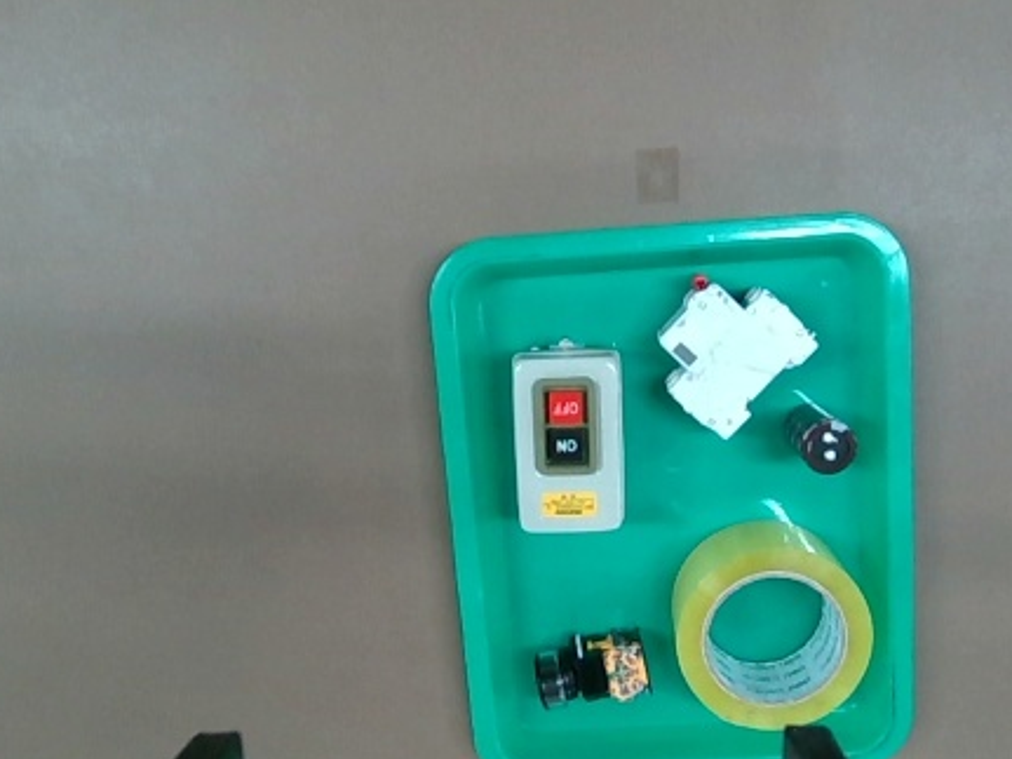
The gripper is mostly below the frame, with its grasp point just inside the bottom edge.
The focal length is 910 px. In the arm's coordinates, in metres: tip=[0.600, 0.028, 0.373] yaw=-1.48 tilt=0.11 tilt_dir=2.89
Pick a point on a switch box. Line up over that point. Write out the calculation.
Switch box: at (564, 391)
Spot straight below the gripper: (578, 404)
Error right in the picture ≈ -0.006 m
Error up in the picture ≈ 0.007 m
Picture right, in the arm's axes = (cos(yaw), sin(yaw)) = (cos(-1.48), sin(-1.48)) = (0.091, -0.996)
Picture up, in the arm's axes = (-sin(yaw), cos(yaw)) = (0.996, 0.091)
Move = error right * picture right + error up * picture up = -0.006 * (0.091, -0.996) + 0.007 * (0.996, 0.091) = (0.006, 0.007) m
Goal = tip + move = (0.600, 0.028) + (0.006, 0.007) = (0.606, 0.035) m
Length of the move = sqrt(0.006^2 + 0.007^2) = 0.009 m
Lined up before the move (within 0.02 m)? 0.009 < 0.02, so yes
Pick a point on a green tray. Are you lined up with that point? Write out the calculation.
Green tray: at (592, 287)
Spot straight below the gripper: (578, 404)
Error right in the picture ≈ 0.008 m
Error up in the picture ≈ 0.058 m
Picture right, in the arm's axes = (cos(yaw), sin(yaw)) = (cos(-1.48), sin(-1.48)) = (0.091, -0.996)
Picture up, in the arm's axes = (-sin(yaw), cos(yaw)) = (0.996, 0.091)
Move = error right * picture right + error up * picture up = 0.008 * (0.091, -0.996) + 0.058 * (0.996, 0.091) = (0.058, -0.003) m
Goal = tip + move = (0.600, 0.028) + (0.058, -0.003) = (0.658, 0.025) m
Length of the move = sqrt(0.058^2 + (-0.003)^2) = 0.058 m
Lined up (within 0.02 m)? 0.058 >= 0.02, so no
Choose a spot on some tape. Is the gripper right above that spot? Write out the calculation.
Tape: at (794, 687)
Spot straight below the gripper: (578, 404)
Error right in the picture ≈ 0.123 m
Error up in the picture ≈ -0.173 m
Picture right, in the arm's axes = (cos(yaw), sin(yaw)) = (cos(-1.48), sin(-1.48)) = (0.091, -0.996)
Picture up, in the arm's axes = (-sin(yaw), cos(yaw)) = (0.996, 0.091)
Move = error right * picture right + error up * picture up = 0.123 * (0.091, -0.996) + (-0.173) * (0.996, 0.091) = (-0.161, -0.138) m
Goal = tip + move = (0.600, 0.028) + (-0.161, -0.138) = (0.439, -0.110) m
Length of the move = sqrt((-0.161)^2 + (-0.138)^2) = 0.212 m
Lined up (within 0.02 m)? 0.212 >= 0.02, so no
